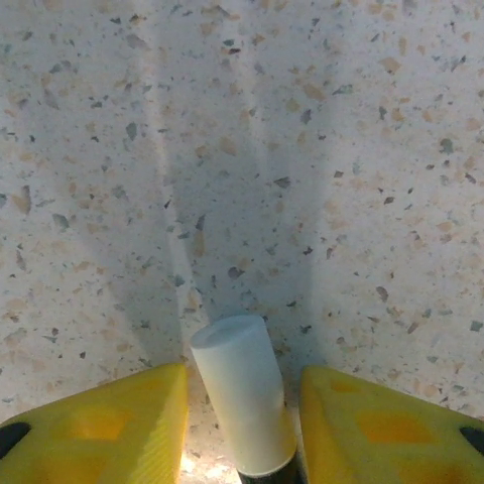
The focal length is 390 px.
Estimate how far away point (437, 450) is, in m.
0.057
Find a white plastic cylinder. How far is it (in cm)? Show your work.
Pixel: (234, 357)
Edges: (213, 407), (281, 384)
Span in the image = √((281 − 213)² + (407 − 384)²) = 72 px
Real span ≈ 1.5 cm
Distance = focal length × real span / span in the image = 390 × 1.5 / 72 = 8.1 cm
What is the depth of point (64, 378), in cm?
9.3
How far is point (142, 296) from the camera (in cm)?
9.2
